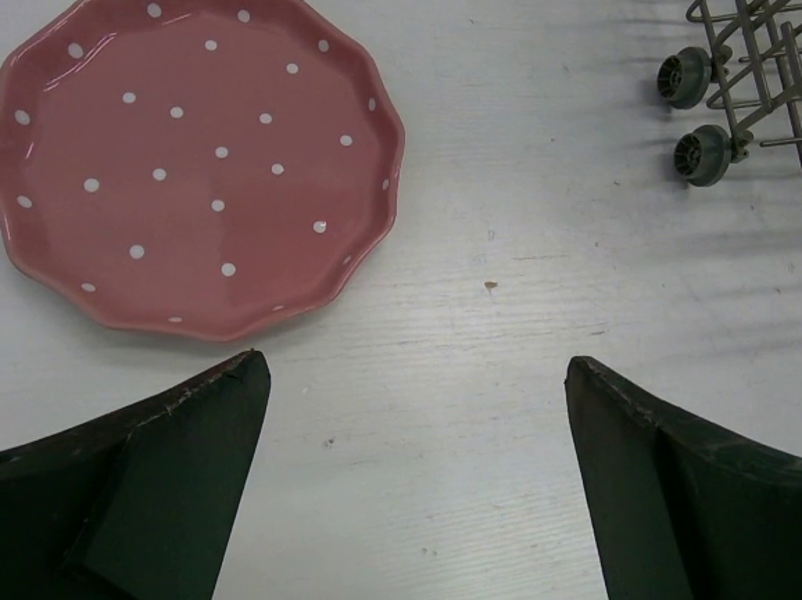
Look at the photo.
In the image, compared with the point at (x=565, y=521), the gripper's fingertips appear higher.
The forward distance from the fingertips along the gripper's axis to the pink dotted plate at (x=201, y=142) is 0.159 meters.
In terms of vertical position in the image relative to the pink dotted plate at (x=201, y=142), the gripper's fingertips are further down.
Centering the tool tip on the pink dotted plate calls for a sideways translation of 0.115 meters left.
